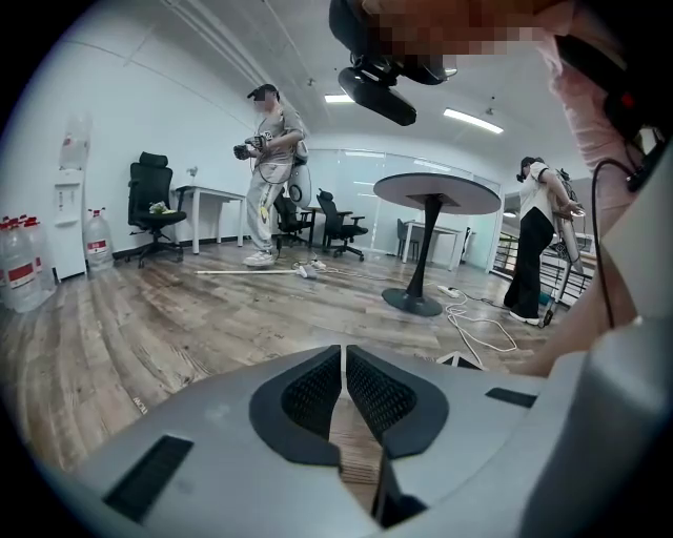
Prompt: What is the distance between the camera and the surface at (452, 246)?
Response: Roughly 3.25 m.

Prompt: In this picture, how far from the camera is the surface at (271, 326)?
Response: Approximately 0.58 m.

Prompt: Given 6.7 m, is the surface at (344, 170) nearer the camera than that?
Response: Yes.

Prompt: Work out how far the surface at (393, 348) is from the camera's viewpoint.
Response: 0.56 m, roughly.

